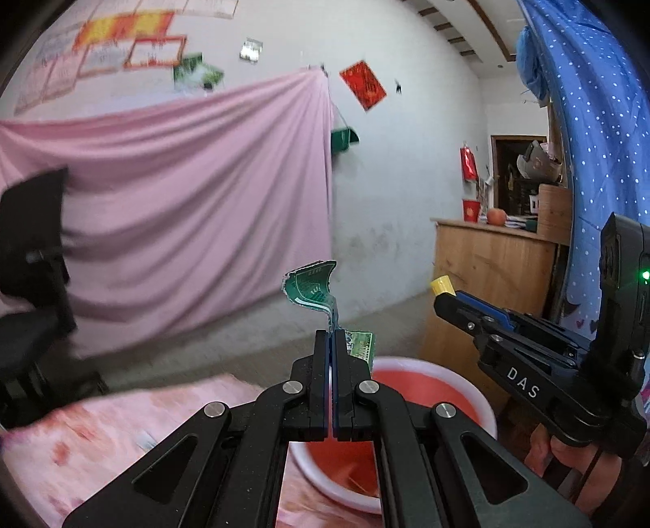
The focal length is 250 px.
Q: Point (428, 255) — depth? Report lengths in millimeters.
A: around 2049 millimeters
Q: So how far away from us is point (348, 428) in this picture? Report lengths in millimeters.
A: around 64 millimeters
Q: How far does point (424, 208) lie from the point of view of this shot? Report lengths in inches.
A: around 74.4 inches
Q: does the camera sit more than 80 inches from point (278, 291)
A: nope
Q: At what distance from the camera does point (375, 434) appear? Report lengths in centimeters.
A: around 6.3 centimeters
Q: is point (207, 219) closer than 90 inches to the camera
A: yep
